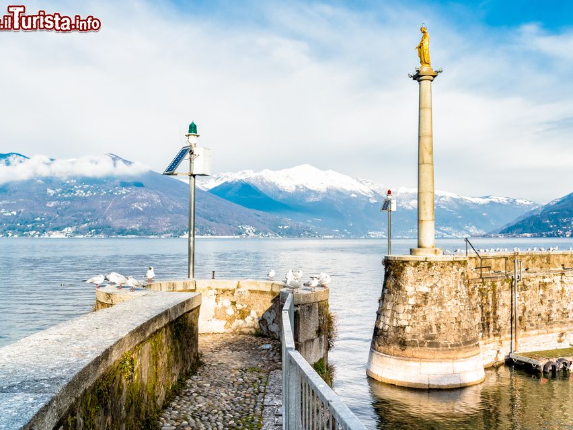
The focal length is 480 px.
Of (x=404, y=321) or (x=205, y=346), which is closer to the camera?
(x=205, y=346)

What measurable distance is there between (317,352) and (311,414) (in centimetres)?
1098

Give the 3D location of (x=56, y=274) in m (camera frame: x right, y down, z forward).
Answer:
(-36.14, 9.41, 75.94)

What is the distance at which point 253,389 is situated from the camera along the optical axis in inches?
400

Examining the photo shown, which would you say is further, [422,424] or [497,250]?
[497,250]

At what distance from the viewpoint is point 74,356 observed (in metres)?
5.52

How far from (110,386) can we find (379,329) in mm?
19234

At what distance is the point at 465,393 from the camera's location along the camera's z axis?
22588 millimetres

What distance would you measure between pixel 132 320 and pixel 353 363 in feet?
81.9

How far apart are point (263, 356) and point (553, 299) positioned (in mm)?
26674

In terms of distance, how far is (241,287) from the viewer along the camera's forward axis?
15.2 meters

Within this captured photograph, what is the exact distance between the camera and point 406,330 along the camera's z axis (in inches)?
887

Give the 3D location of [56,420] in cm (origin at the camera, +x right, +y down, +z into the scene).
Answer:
(-205, 184, 431)

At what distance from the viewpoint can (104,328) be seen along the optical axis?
7.08 m

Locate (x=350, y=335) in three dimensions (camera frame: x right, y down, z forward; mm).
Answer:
(5245, 9814, 38746)

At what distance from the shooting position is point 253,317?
15.0m

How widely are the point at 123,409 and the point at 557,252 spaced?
1428 inches

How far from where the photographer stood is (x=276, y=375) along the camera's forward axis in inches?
438

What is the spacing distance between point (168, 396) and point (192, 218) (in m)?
6.72

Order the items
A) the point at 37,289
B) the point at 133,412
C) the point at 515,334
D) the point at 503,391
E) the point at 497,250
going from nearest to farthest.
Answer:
1. the point at 133,412
2. the point at 503,391
3. the point at 515,334
4. the point at 497,250
5. the point at 37,289

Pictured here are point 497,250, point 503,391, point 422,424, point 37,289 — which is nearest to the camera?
point 422,424

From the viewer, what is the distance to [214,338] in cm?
1431

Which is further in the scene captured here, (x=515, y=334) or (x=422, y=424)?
(x=515, y=334)
